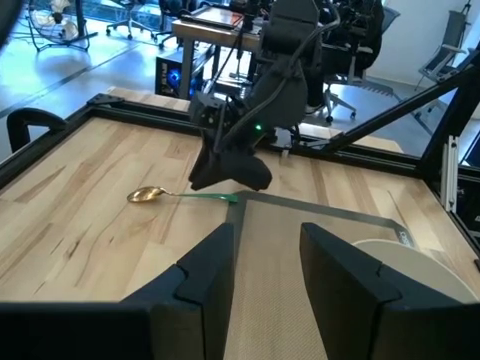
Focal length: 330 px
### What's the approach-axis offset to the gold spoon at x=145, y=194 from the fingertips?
0.367 meters

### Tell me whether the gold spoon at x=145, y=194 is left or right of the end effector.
left

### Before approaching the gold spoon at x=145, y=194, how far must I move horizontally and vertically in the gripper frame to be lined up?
0.158 meters left, then 0.131 meters down

